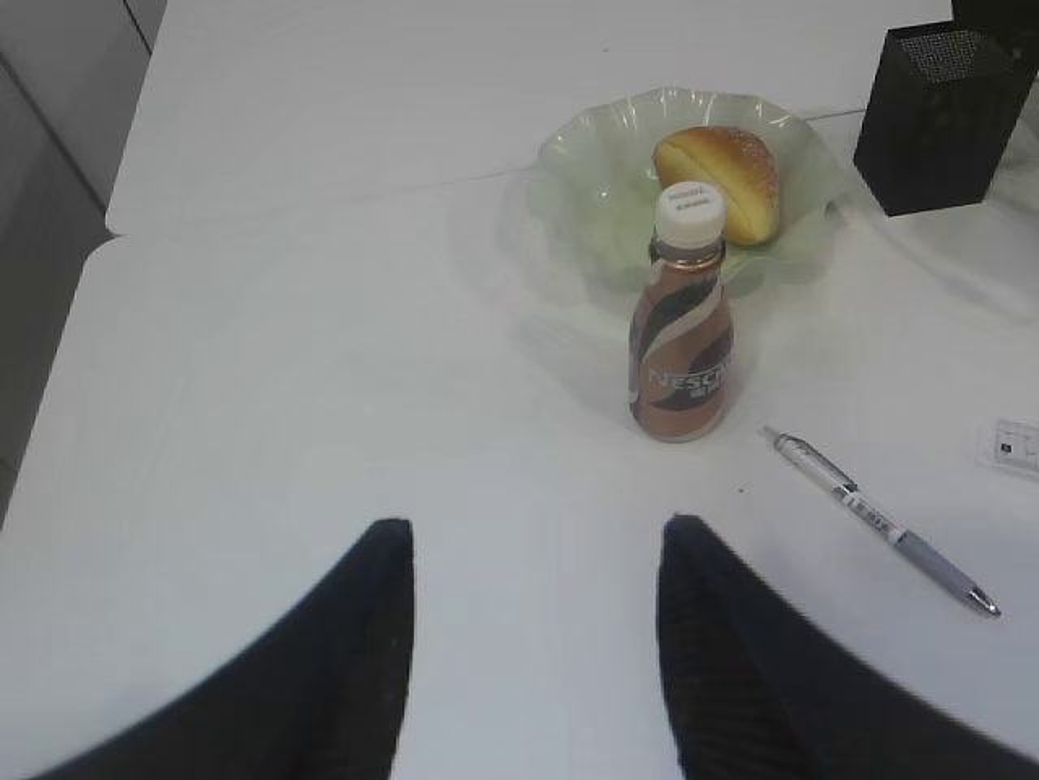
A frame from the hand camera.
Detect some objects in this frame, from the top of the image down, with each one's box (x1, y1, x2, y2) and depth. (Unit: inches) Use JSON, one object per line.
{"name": "black mesh pen holder", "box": [854, 23, 1031, 216], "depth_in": 20.3}
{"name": "light green bowl", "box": [528, 88, 846, 294], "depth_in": 24.3}
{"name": "bread roll", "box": [654, 127, 779, 245], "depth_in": 21.7}
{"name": "brown plastic bottle", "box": [628, 182, 734, 442], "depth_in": 16.1}
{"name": "silver pen", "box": [760, 426, 1002, 618], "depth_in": 18.1}

